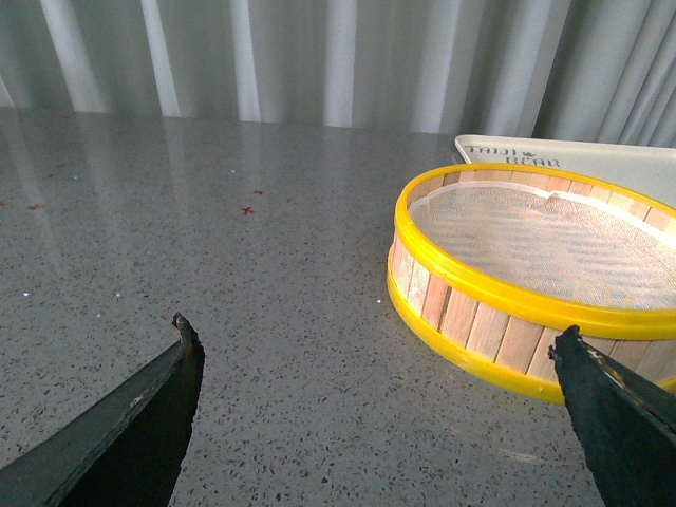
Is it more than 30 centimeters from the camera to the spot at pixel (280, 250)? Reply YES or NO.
YES

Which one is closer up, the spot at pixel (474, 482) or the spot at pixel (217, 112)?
The spot at pixel (474, 482)

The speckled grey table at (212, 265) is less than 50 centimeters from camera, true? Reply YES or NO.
YES

